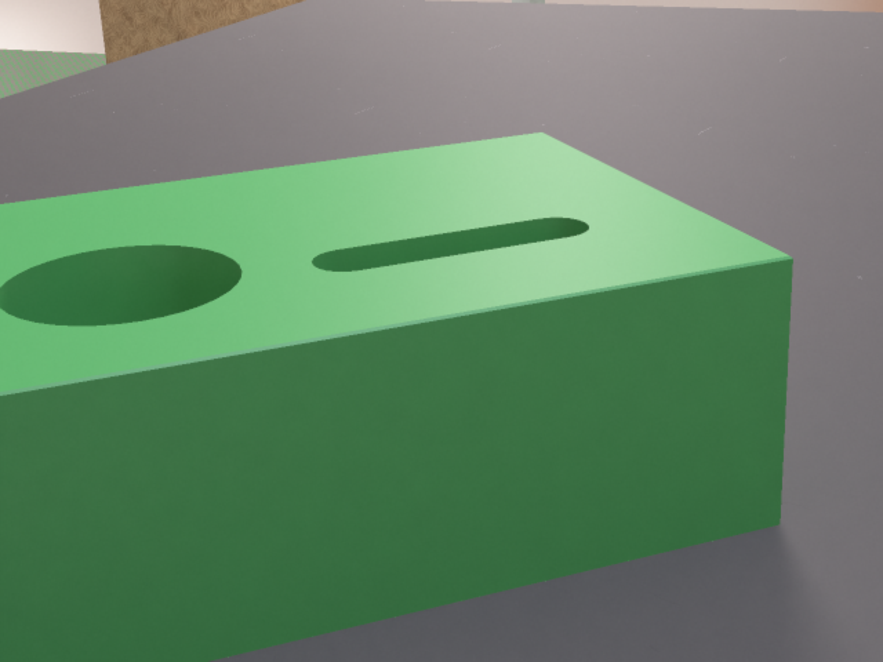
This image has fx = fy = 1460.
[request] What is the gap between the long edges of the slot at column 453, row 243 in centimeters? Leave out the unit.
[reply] 1.5
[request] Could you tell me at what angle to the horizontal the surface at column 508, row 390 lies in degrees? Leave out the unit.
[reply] 90
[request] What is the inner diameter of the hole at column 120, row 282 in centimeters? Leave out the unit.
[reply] 4.7
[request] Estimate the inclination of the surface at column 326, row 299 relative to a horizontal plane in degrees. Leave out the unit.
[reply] 0
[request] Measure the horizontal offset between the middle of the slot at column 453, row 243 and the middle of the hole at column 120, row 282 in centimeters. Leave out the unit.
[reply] 6.7
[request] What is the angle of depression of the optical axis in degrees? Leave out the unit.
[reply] 21
